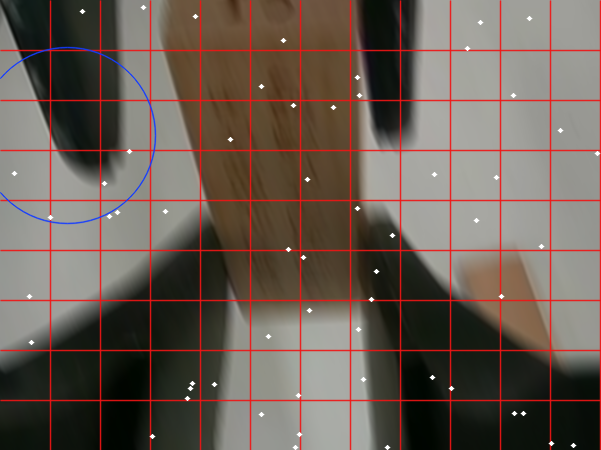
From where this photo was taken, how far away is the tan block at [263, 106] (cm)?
10.8 cm, roughly.
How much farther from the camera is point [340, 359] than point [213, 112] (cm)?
29.3 cm farther.
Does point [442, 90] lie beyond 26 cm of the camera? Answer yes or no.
yes
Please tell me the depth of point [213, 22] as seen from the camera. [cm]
9.9 cm from the camera.
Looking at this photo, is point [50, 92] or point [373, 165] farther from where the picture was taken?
Point [373, 165] sits farther back.
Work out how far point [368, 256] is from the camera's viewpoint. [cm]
The depth is 12.5 cm.
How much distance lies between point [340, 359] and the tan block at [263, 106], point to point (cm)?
Close to 30.6 cm.
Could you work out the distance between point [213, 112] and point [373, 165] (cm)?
Around 33.4 cm.
